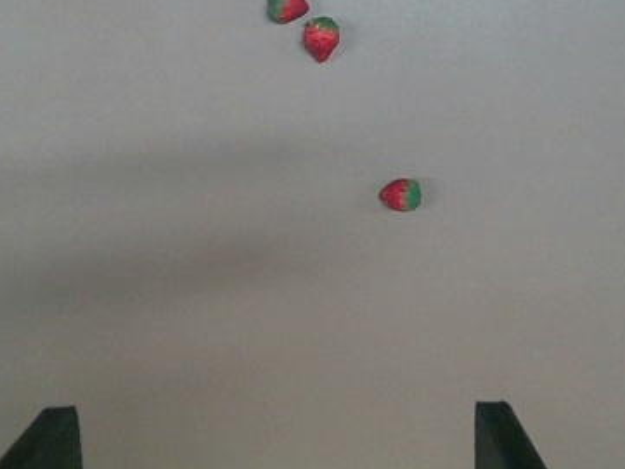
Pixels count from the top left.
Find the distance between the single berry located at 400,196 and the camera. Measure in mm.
I'd say 612 mm.
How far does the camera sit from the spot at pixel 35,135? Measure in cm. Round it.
62 cm or so.
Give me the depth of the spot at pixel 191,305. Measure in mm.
Roughly 666 mm.
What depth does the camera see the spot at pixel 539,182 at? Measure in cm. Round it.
I'd say 62 cm.
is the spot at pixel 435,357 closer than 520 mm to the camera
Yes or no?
no
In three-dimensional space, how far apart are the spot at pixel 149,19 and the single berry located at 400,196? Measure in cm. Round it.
Straight line: 28 cm.
